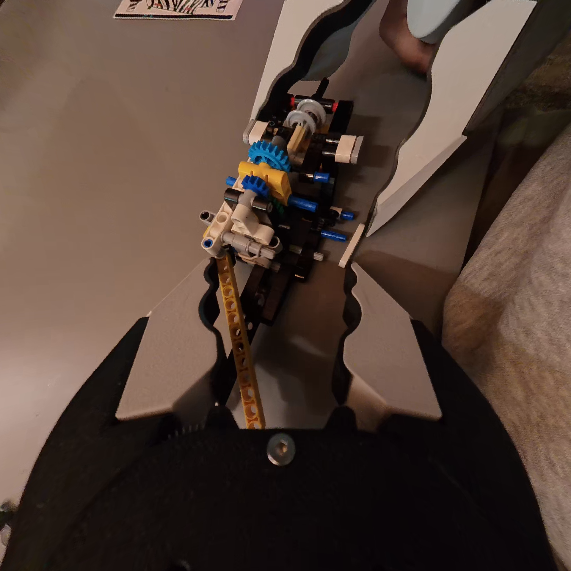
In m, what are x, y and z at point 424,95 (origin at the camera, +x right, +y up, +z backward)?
(0.100, 0.136, -0.172)

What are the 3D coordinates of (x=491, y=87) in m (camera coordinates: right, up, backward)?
(0.083, 0.080, -0.096)

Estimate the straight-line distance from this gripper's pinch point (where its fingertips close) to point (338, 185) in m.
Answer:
0.069

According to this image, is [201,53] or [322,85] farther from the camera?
[201,53]

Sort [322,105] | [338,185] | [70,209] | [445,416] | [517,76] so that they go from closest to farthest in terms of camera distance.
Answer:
1. [445,416]
2. [517,76]
3. [322,105]
4. [338,185]
5. [70,209]

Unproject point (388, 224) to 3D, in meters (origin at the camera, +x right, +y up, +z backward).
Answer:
(0.067, 0.040, -0.156)

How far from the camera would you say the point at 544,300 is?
0.084 m

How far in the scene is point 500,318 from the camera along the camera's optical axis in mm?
113

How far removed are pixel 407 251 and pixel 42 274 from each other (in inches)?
11.05

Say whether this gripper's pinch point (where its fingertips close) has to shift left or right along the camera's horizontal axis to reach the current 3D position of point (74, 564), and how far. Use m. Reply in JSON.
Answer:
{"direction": "left", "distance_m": 0.032}

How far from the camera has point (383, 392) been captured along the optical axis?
0.215 feet

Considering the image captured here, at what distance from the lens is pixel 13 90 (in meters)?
0.261

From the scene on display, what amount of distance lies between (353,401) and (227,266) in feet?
0.318

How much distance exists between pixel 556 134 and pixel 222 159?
8.83 inches

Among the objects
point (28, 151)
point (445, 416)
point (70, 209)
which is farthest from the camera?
point (28, 151)

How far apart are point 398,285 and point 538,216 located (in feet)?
0.238

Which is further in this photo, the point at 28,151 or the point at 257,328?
the point at 28,151

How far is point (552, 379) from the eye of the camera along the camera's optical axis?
82 mm

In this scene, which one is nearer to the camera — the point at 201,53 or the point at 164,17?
the point at 201,53

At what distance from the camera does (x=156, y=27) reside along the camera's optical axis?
0.793 feet

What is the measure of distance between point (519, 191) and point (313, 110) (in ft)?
0.405

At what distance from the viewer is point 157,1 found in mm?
251

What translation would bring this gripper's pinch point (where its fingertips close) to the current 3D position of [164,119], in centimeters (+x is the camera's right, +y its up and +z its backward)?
(-10.7, 13.3, -5.9)

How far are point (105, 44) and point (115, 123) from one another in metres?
0.110

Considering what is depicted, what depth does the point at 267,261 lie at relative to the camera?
5.69 inches

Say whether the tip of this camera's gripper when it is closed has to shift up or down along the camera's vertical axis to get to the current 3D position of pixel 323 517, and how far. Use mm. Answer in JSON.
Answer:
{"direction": "down", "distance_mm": 54}

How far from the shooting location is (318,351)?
0.480 feet
